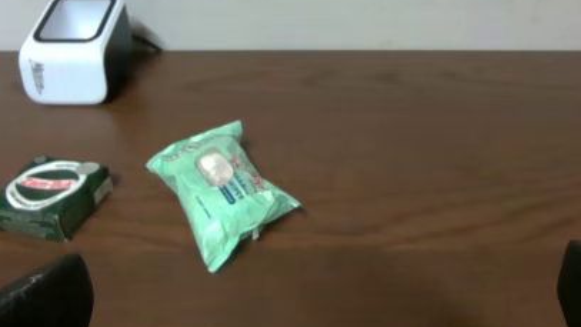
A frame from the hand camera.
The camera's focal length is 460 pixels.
For moving the white barcode scanner to the mint-green packet seen at [230, 200], state the direction in the image: up or down. Return JSON.
Answer: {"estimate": "down"}
Along the horizontal axis of the image, is the mint-green packet seen at [230, 200] left or right of the small dark green packet seen at [50, 199]? Return JSON.
Answer: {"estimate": "right"}
In the camera image, which side of the white barcode scanner is the hand on: right or left? Return JSON.
Answer: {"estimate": "right"}
Vertical direction only, in the image: which way is the white barcode scanner from the small dark green packet seen at [50, 199], up or down? Return JSON.
Answer: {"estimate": "up"}
The mint-green packet seen at [230, 200] is the target. Does the white barcode scanner need to go farther from the camera or closer to it to reach it? Answer with one word. Return JSON.
Answer: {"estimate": "closer"}
